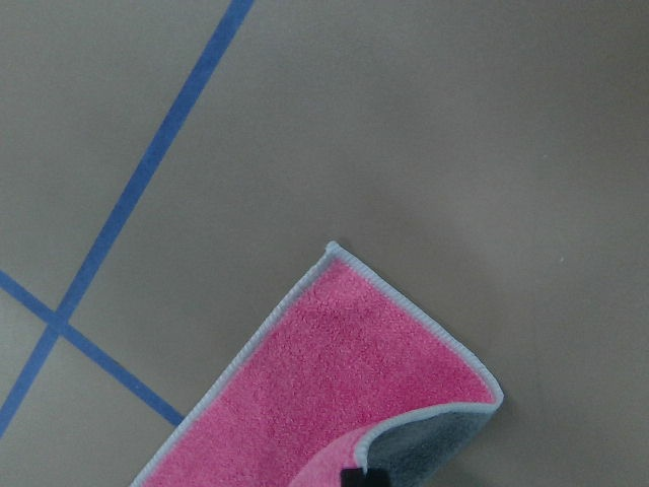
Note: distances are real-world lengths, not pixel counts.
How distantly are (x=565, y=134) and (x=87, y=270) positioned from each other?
10.64 inches

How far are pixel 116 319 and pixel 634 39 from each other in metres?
0.306

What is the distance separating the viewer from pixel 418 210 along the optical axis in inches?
9.33

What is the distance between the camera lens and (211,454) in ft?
0.931

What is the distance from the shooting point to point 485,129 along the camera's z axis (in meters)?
0.224

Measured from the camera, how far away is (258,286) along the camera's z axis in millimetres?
261

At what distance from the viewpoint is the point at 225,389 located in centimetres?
27.5

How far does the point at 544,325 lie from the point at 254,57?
200 millimetres

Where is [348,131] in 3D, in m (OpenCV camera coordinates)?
(0.012, -0.056, 0.236)

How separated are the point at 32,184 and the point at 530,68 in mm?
279

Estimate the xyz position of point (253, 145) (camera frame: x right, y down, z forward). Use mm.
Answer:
(-38, -51, 247)

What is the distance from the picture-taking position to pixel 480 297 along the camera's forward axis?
0.783 ft

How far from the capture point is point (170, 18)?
0.243 m

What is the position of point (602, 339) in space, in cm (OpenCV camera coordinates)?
(13.8, 4.8, 23.1)

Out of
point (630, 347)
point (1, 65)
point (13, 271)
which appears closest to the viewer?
point (630, 347)

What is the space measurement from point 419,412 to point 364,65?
0.169 metres

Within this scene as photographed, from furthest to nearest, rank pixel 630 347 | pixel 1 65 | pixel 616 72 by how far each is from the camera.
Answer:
pixel 1 65 → pixel 630 347 → pixel 616 72

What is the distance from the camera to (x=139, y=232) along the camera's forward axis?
269mm

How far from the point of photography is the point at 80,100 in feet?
0.859

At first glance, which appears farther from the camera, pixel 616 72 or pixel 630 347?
pixel 630 347

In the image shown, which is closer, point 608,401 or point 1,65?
point 608,401

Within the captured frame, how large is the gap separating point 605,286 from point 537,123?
0.086 metres

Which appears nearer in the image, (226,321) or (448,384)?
(448,384)
